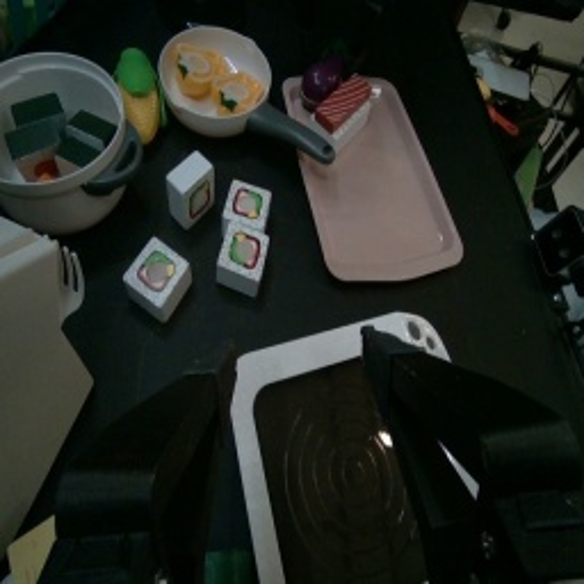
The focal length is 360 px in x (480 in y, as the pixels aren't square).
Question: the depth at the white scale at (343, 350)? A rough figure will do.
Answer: 30 cm.

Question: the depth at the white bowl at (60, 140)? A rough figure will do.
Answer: 33 cm.

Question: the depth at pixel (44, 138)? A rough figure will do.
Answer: 33 cm.

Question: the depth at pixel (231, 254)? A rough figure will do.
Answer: 33 cm.

